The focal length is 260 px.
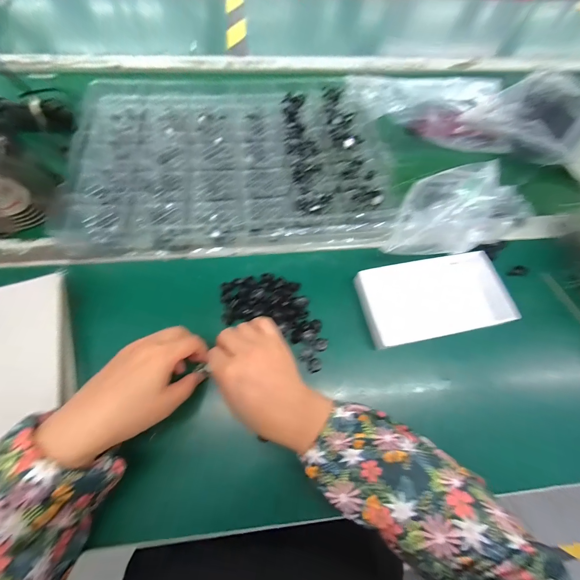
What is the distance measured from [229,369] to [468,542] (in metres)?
0.221

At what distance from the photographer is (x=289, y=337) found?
1.042 feet

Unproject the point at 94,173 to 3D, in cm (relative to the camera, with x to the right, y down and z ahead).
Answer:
(-27.1, -16.2, 35.7)

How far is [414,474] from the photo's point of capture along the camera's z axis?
213 mm

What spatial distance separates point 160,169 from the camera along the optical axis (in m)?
0.371

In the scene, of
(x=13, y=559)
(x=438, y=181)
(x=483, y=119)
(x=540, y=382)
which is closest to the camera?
(x=13, y=559)

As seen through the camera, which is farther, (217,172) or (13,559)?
(217,172)

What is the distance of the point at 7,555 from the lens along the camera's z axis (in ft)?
0.569

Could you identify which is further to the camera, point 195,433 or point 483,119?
point 483,119

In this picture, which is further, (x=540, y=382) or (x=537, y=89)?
(x=540, y=382)

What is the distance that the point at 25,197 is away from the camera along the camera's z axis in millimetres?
341

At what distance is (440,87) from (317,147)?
1.179ft

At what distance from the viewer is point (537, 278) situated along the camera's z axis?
0.407m

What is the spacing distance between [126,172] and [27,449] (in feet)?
1.100

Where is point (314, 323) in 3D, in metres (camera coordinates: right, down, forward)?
(0.031, 0.043, 0.324)

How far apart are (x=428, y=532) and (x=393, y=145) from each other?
1.976ft

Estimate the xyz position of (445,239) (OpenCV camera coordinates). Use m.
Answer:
(0.185, -0.060, 0.306)

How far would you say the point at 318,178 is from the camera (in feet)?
1.230

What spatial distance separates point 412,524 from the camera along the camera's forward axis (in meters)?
0.200

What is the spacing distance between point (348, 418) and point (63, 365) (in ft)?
0.991

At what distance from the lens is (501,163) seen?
476 millimetres

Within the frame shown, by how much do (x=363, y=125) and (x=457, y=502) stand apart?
48.2cm

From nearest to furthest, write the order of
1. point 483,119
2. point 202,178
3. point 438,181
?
point 438,181, point 202,178, point 483,119
